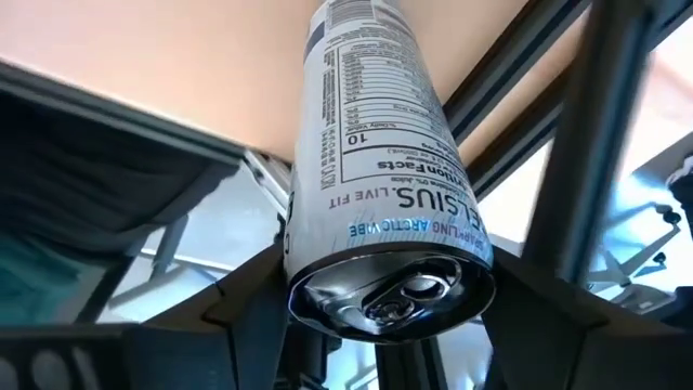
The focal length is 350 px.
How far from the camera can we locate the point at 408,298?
0.275ft

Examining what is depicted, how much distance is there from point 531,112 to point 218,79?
19.9cm

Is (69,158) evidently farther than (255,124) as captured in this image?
Yes

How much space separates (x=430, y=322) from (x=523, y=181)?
0.691 feet

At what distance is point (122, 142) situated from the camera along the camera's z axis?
0.392 meters

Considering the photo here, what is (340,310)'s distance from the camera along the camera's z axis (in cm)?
8.5

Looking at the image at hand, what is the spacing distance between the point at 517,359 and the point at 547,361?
1.1 centimetres

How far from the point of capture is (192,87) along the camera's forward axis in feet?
0.714

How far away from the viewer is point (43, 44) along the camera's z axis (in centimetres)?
19.6

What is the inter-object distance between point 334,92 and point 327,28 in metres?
0.042

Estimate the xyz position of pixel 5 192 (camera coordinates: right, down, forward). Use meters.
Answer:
(-0.398, -0.005, 0.401)

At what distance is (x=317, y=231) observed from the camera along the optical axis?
0.079 meters

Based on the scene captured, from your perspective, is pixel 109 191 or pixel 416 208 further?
pixel 109 191

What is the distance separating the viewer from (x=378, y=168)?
8.3 cm

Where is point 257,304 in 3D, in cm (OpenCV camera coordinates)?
(-2.0, 2.3, 7.4)

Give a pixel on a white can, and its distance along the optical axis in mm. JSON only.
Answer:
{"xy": [386, 206], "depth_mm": 76}

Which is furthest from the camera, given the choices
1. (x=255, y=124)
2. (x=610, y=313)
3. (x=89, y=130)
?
(x=89, y=130)

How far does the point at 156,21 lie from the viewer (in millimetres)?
187
